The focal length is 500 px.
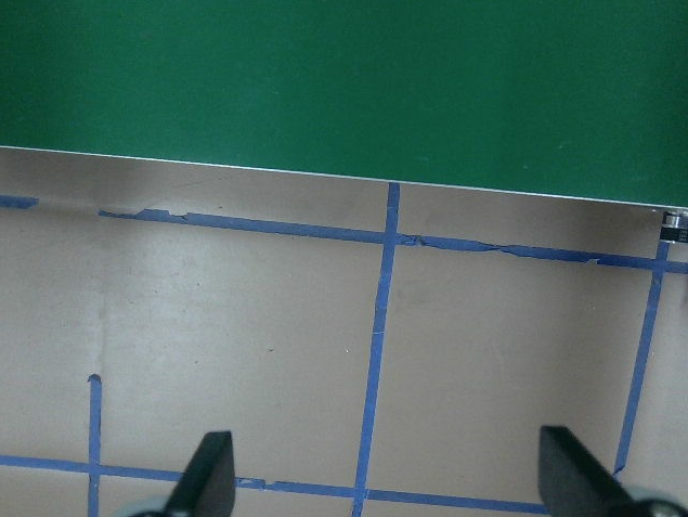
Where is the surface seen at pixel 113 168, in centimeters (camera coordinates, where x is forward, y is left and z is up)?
(42.6, 19.5, 7.6)

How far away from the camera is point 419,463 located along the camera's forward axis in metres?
0.465

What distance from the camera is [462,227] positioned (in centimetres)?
43.4

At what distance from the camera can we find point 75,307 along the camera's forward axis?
44.3 centimetres

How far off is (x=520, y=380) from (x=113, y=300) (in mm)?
369

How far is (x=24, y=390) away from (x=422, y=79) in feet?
1.423

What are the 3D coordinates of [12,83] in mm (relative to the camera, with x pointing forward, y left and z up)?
(348, 230, 121)

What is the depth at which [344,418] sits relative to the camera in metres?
0.459

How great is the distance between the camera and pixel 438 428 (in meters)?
0.461

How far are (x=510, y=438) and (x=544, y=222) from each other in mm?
199

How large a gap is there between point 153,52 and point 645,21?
33.9 cm

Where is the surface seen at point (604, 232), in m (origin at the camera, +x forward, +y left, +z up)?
(0.435, -0.225, 0.023)

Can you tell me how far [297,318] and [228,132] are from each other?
6.82 inches

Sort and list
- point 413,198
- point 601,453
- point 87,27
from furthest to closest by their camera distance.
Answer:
point 601,453
point 413,198
point 87,27

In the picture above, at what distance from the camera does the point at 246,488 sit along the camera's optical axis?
469 millimetres

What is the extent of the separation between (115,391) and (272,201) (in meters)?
0.224

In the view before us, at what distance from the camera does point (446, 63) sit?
34.6cm

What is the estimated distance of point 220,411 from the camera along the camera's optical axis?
1.502ft

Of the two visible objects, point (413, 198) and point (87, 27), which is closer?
point (87, 27)

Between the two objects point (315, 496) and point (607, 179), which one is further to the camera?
point (315, 496)

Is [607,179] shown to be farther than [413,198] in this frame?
No

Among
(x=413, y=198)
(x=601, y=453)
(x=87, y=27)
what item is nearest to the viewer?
(x=87, y=27)

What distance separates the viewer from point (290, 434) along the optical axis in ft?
1.513
